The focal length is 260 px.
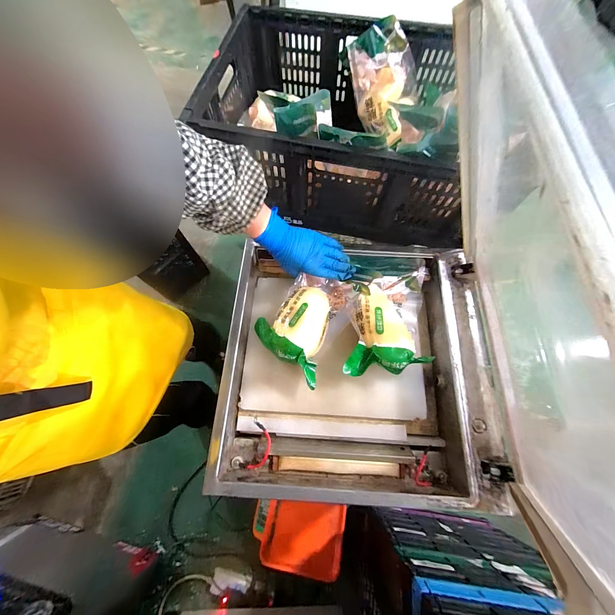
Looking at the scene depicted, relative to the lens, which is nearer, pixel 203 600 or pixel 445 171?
pixel 445 171

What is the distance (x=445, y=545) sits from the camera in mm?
597

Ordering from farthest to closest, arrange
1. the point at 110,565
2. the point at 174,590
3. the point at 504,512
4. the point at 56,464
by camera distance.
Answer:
the point at 174,590 > the point at 110,565 > the point at 56,464 > the point at 504,512

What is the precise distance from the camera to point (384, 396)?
48.4 cm

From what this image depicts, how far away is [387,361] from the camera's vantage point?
0.449 meters

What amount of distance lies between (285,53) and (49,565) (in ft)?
4.984

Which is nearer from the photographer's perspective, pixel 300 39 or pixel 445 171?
pixel 445 171

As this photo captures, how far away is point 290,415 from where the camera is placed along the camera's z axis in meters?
0.474

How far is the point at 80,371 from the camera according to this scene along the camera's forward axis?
44.8 cm

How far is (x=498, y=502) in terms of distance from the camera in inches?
15.17

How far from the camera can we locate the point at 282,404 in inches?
18.99

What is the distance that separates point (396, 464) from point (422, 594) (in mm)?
194

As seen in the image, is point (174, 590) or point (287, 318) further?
point (174, 590)

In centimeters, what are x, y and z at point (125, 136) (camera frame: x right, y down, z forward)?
(-17.4, -16.3, 24.7)

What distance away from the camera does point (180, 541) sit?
0.845 meters

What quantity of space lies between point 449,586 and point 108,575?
0.869m

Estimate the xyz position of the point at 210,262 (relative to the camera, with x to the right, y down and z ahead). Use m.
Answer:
(-0.475, -0.220, 1.269)

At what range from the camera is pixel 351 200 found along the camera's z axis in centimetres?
53.0

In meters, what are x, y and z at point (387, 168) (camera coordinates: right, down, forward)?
(0.133, -0.232, 0.433)

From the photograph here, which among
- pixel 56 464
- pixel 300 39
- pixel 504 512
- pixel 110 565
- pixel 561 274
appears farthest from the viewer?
pixel 110 565

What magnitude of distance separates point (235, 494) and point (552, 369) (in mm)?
473

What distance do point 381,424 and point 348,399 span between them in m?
0.071

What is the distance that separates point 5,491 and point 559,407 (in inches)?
56.65
